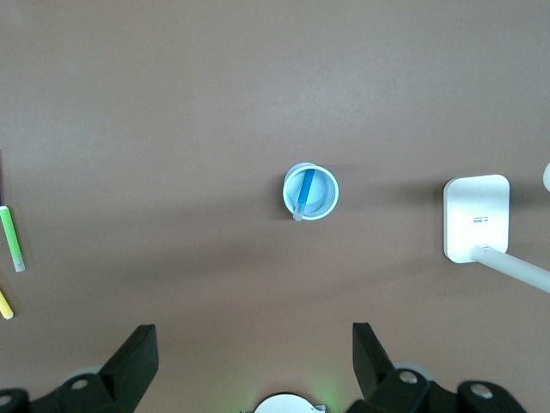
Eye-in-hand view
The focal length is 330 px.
Q: State the lateral offset of the blue marker seen at (308, 176) with respect to the gripper tips.
A: Right by 6.9 cm.
Q: Teleop check — nudging the hand 100 cm forward, would it still be short of the blue marker seen at (308, 176)? Reply YES or NO.
A: NO.
